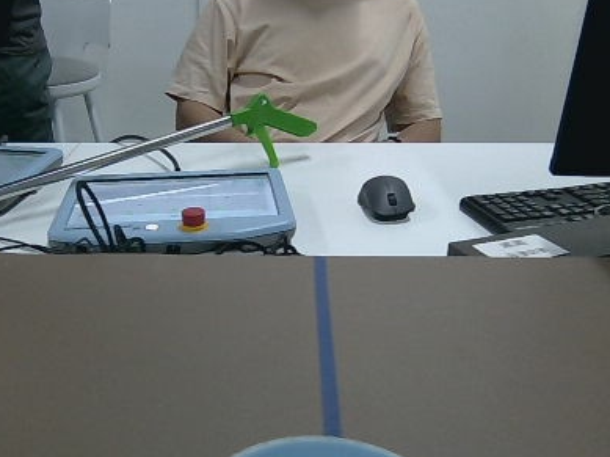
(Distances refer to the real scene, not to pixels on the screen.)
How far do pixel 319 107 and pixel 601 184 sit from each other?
0.580 meters

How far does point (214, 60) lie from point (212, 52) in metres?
0.016

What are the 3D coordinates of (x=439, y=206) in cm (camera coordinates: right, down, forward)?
(18.5, -3.0, 100.8)

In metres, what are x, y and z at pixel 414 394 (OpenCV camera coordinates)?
(0.067, 0.103, 0.452)

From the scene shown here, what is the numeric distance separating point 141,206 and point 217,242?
0.497ft

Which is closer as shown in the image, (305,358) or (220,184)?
(305,358)

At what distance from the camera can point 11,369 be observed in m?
0.463

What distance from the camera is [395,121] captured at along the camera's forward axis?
5.127 feet

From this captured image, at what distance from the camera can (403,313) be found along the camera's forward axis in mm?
545

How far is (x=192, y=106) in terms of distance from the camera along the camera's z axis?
1440 millimetres

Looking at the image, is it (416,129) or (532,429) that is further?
(416,129)

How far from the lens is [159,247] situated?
0.828 metres

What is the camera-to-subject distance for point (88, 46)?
6.474 ft

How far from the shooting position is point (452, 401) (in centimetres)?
44.6

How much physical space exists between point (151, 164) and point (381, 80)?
1.875ft

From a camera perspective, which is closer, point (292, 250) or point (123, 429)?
point (123, 429)

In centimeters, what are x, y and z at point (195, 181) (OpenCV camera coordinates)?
(-15.7, -6.7, 102.5)

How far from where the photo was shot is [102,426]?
1.358 feet

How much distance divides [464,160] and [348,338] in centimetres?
74.6

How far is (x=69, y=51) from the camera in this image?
1972 mm

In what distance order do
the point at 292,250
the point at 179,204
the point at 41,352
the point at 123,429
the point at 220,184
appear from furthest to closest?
1. the point at 220,184
2. the point at 179,204
3. the point at 292,250
4. the point at 41,352
5. the point at 123,429

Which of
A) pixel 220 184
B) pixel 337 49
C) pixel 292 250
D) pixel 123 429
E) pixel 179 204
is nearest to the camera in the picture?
pixel 123 429

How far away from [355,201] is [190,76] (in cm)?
59.3
